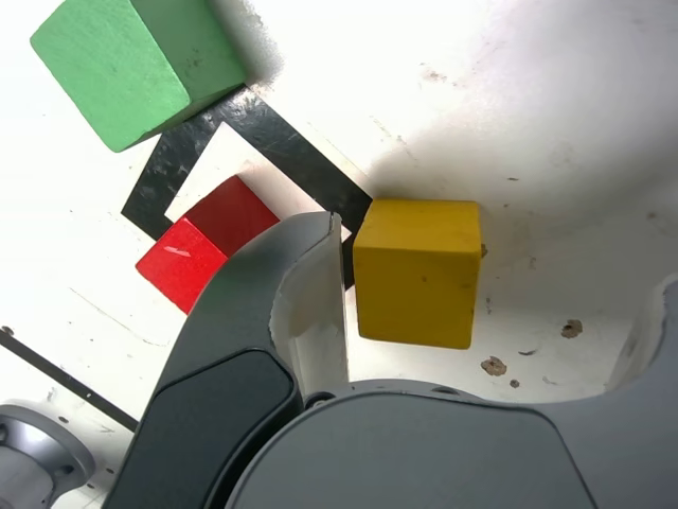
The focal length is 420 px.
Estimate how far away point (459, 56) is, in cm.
13.4
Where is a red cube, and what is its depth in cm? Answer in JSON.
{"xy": [203, 255], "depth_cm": 15.2}
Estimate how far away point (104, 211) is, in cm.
20.9
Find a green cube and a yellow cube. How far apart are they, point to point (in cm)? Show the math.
Green cube: at (129, 62), depth ≈ 12.0 cm
Yellow cube: at (416, 273), depth ≈ 13.3 cm
Gap across the image ≈ 10.6 cm
Depth gap = 13.3 − 12.0 = 1.3 cm
Distance = √(gap across the image² + depth gap²) = √(10.6² + 1.3²) = 10.7 cm
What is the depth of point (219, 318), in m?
0.082
